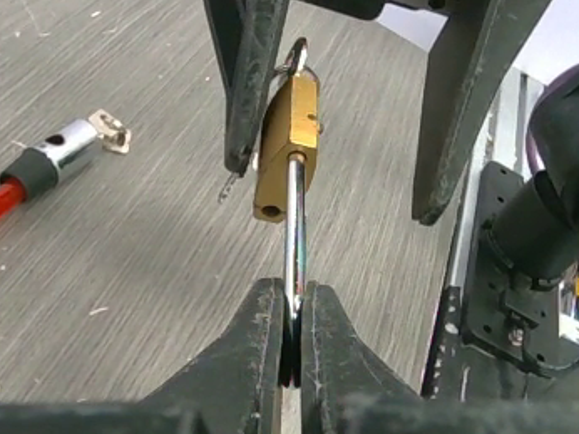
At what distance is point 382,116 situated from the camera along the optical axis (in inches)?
21.73

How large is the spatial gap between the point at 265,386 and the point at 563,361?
0.398 meters

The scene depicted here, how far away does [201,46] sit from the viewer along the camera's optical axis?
0.514 meters

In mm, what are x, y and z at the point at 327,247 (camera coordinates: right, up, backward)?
(24, -19, -423)

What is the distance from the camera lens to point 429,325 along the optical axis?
41.3 cm

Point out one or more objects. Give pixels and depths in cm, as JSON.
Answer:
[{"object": "small brass padlock", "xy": [288, 143], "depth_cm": 15.5}]

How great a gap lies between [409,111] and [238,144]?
42.7 cm

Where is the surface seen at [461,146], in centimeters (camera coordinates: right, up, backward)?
(4.6, 1.9, -17.6)

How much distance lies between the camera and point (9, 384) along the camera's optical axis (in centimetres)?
28.7

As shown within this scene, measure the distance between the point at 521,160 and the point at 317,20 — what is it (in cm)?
22.8

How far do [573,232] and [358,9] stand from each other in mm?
268

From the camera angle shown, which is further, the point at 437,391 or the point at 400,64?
the point at 400,64

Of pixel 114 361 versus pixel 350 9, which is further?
pixel 114 361

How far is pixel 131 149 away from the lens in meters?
0.410

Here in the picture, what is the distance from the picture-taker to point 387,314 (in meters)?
0.405

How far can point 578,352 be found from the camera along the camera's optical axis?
44.4 centimetres

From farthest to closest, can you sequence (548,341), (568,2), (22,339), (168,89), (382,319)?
(568,2) > (168,89) > (548,341) > (382,319) > (22,339)

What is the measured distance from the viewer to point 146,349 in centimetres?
32.5
